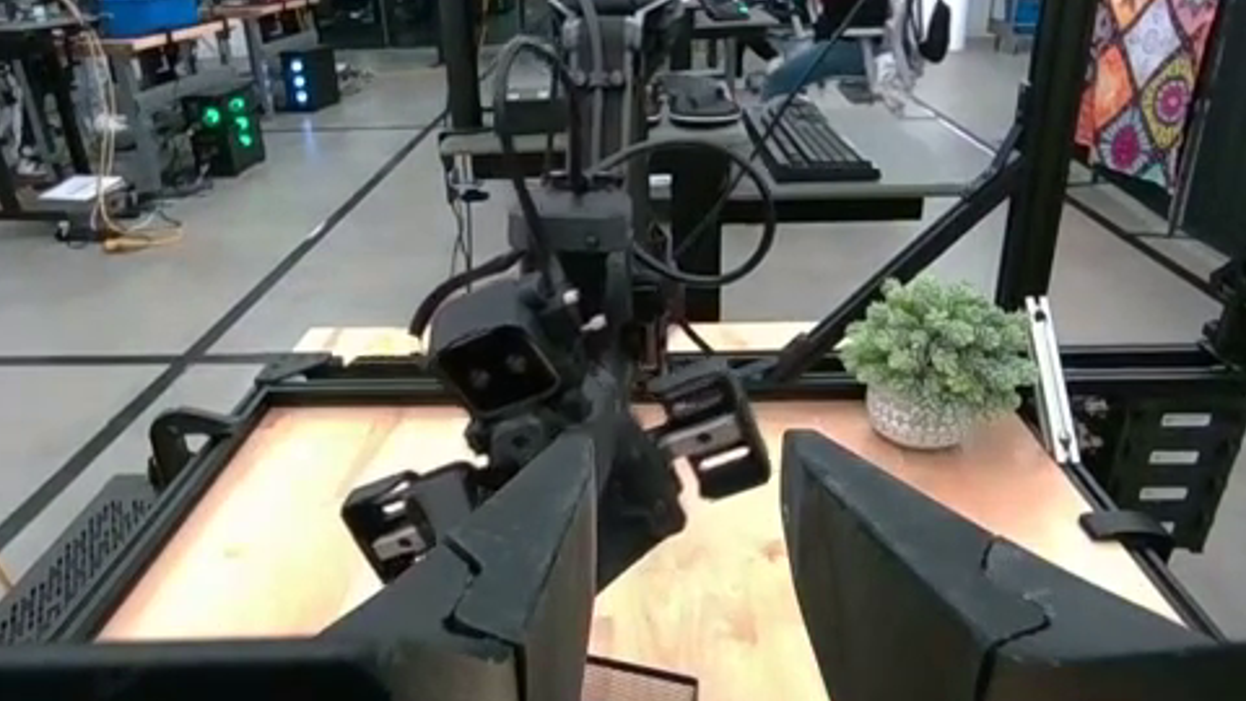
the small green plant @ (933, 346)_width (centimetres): 13.1
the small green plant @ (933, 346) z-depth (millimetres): 675
